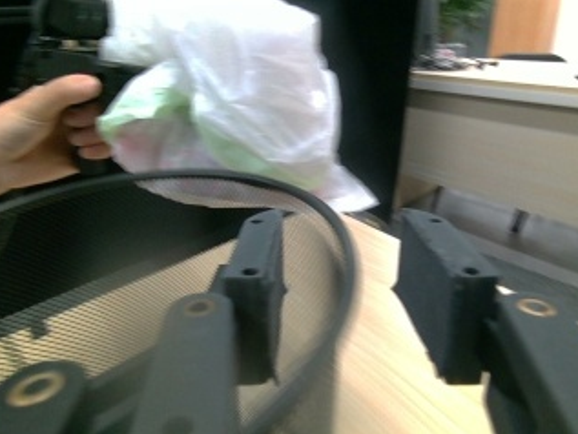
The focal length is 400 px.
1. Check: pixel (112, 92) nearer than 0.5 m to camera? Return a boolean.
True
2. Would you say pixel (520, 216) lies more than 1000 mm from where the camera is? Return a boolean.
True
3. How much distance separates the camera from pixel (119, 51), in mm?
318 mm
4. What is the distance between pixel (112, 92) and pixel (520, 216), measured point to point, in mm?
2033 mm
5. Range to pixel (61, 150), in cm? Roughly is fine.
34 cm
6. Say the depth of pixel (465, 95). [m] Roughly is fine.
1.58 m
